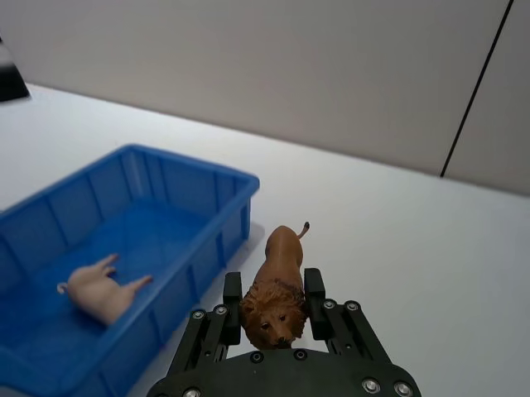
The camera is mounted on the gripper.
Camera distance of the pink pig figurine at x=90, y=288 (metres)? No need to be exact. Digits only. 0.27
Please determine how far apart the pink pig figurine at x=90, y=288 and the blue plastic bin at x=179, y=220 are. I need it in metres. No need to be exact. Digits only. 0.13
